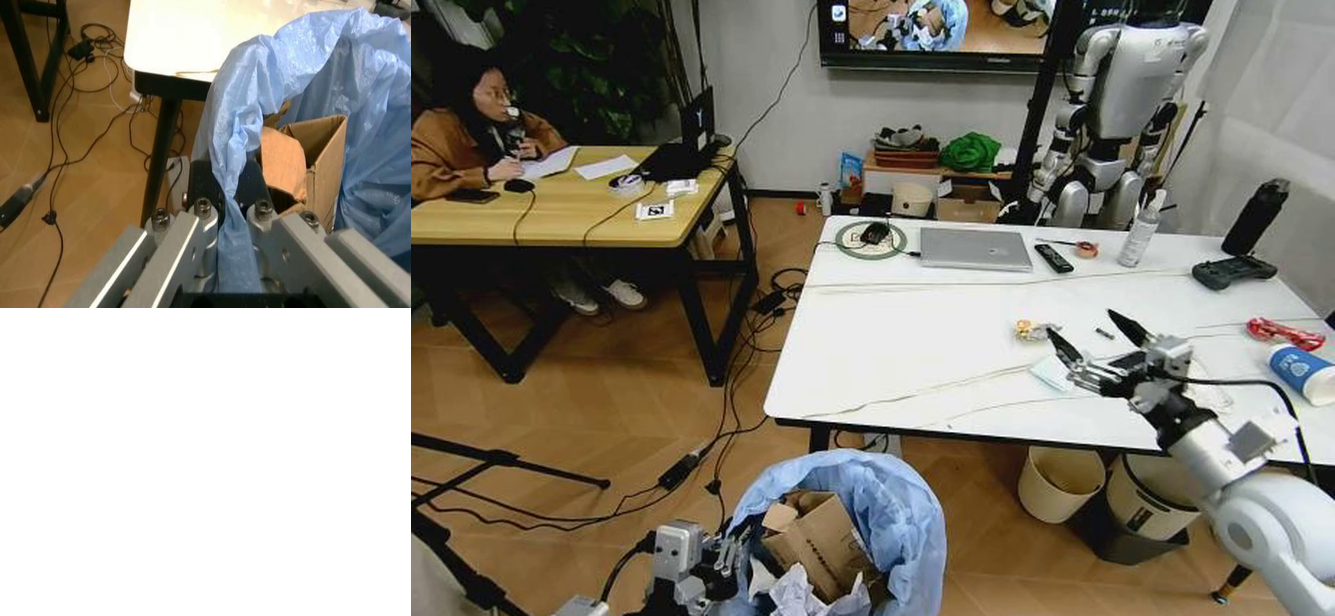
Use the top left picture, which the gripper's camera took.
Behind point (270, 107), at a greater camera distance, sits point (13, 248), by 25.5 in.
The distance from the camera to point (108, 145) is 44.8 in.
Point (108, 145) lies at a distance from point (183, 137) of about 17.0 in.
